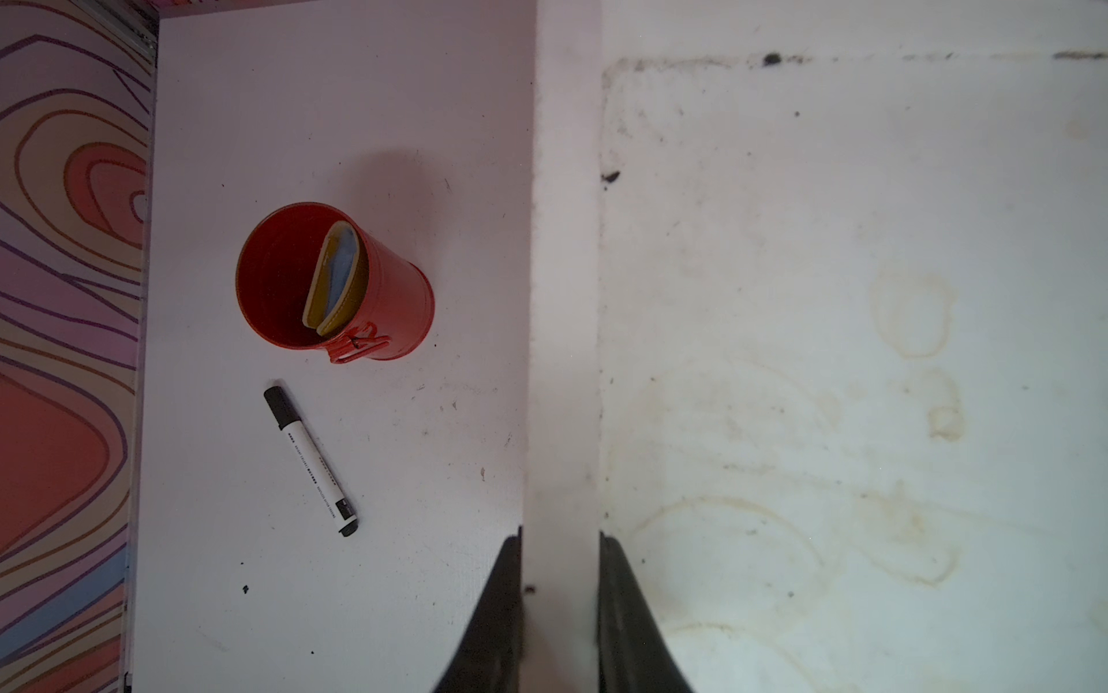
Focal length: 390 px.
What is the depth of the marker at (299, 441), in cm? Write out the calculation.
Physical size ~ 14.9 cm
Edge pixels: (269, 387), (352, 533)
Size in the image = sqrt((352 - 269)**2 + (533 - 387)**2) = 168 px
Depth = focal length * physical size / size in the image = 390 * 14.9 / 168 = 34.6 cm
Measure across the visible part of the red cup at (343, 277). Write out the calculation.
Physical size ~ 8.8 cm
Edge pixels: (291, 348), (373, 237)
Size in the image = sqrt((373 - 291)**2 + (348 - 237)**2) = 138 px
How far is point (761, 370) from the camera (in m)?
0.109
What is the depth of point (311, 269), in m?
0.300
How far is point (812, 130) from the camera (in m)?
0.117
